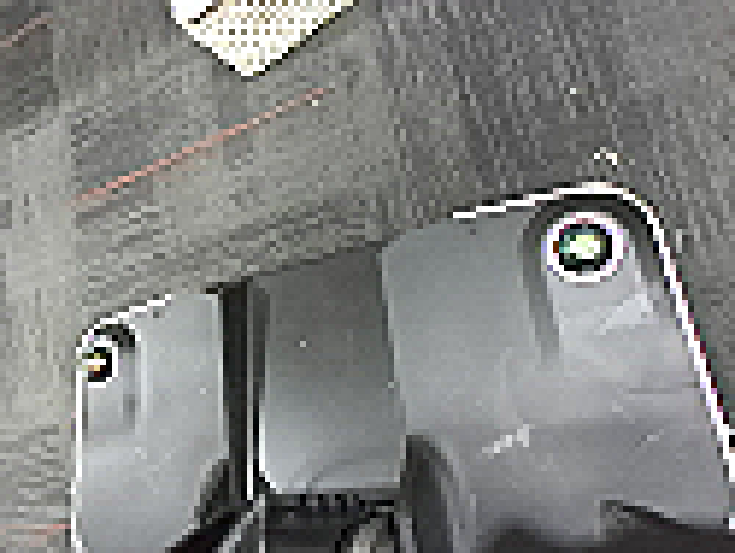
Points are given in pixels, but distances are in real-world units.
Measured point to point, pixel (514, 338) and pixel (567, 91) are 43 centimetres apart.
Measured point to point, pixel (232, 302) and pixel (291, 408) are 13 centimetres apart.
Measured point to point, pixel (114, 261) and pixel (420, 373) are 77 centimetres apart.
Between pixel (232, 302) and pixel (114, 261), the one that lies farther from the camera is pixel (114, 261).
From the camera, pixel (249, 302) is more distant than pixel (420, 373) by 12 centimetres.
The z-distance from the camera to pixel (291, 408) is 54 centimetres.
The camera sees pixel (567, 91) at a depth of 69 centimetres.
